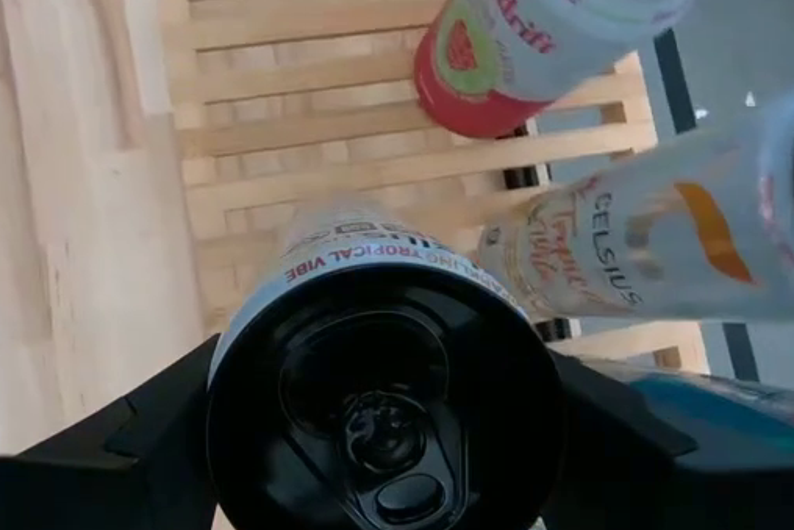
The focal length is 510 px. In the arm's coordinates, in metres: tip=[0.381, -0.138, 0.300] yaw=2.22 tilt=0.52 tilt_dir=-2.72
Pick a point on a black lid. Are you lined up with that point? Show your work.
Black lid: at (386, 396)
Spot straight below the gripper: (374, 351)
Gap right in the image ~ -0.006 m (as if seen from straight overhead; perspective puts the point's pixel right of the landing spot)
Gap up in the image ~ -0.006 m
Image right, in the arm's axes = (cos(yaw), sin(yaw)) = (cos(2.22), sin(2.22)) = (-0.605, 0.797)
Image up, in the arm's axes = (-sin(yaw), cos(yaw)) = (-0.797, -0.605)
Move = gap right * image right + gap up * image up = -0.006 * (-0.605, 0.797) + (-0.006) * (-0.797, -0.605) = (0.008, -0.001) m
New position = tip + move = (0.381, -0.138) + (0.008, -0.001) = (0.389, -0.139) m
Length of the move = sqrt(0.008**2 + (-0.001)**2) = 0.008 m
Lined up (within 0.02 m)? 0.008 < 0.02, so yes
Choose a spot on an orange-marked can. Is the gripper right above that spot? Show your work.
Orange-marked can: at (675, 216)
Spot straight below the gripper: (374, 351)
Gap right in the image ~ 0.082 m
Gap up in the image ~ 0.035 m
Image right, in the arm's axes = (cos(yaw), sin(yaw)) = (cos(2.22), sin(2.22)) = (-0.605, 0.797)
Image up, in the arm's axes = (-sin(yaw), cos(yaw)) = (-0.797, -0.605)
Move = gap right * image right + gap up * image up = 0.082 * (-0.605, 0.797) + 0.035 * (-0.797, -0.605) = (-0.078, 0.044) m
New position = tip + move = (0.381, -0.138) + (-0.078, 0.044) = (0.303, -0.094) m
Length of the move = sqrt((-0.078)**2 + 0.044**2) = 0.090 m
Lined up (within 0.02 m)? 0.090 >= 0.02, so no
